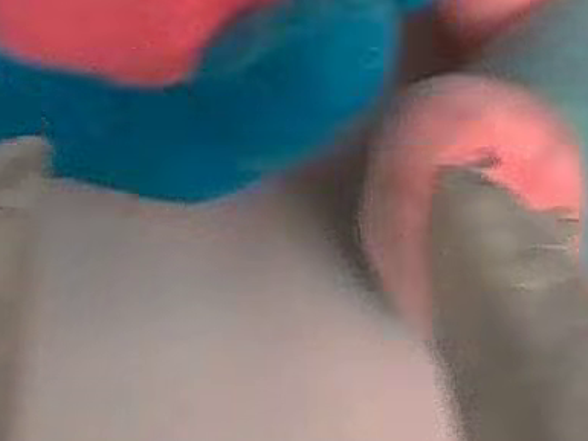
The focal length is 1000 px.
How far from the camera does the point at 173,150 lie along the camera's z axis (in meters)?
0.202

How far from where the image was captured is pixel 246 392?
0.234m

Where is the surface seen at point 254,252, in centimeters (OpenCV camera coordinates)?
(-1.1, 0.8, 25.4)

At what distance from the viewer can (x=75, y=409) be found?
0.217 metres

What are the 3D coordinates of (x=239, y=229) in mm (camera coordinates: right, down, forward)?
(-15, 2, 256)

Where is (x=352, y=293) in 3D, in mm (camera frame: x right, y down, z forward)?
(14, 19, 258)

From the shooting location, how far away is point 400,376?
0.251m

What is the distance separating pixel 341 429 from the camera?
23.8cm

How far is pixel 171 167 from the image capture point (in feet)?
0.673

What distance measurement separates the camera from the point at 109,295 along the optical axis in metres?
0.234

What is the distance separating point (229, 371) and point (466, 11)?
4.22 inches

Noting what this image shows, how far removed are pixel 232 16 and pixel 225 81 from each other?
1.8 cm

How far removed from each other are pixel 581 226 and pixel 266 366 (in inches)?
3.05

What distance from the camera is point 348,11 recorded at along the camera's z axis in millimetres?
183

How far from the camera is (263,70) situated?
0.618ft
